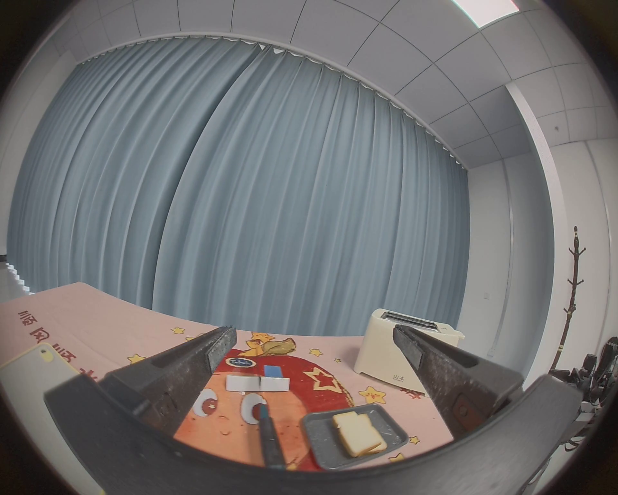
Q: How far is pixel column 347, row 261 from me, looking through this camera? Tell me briefly.
A: The camera is 116.4cm from pixel column 347, row 261.
Q: Check: pixel column 259, row 211 nearer than 200cm to camera? (yes/no)
A: Yes.
Q: How far off is pixel column 378, row 202 from whoever took this picture? Tell me briefly.
A: Somewhere near 124.8cm.
Q: Is pixel column 282, row 372 nearer the camera than pixel column 409, row 261 is? (yes/no)
A: Yes.
Q: which of pixel column 340, row 176 and pixel column 272, row 250 does the camera see from farther away
Tell me briefly.
A: Pixel column 340, row 176, it's more distant.
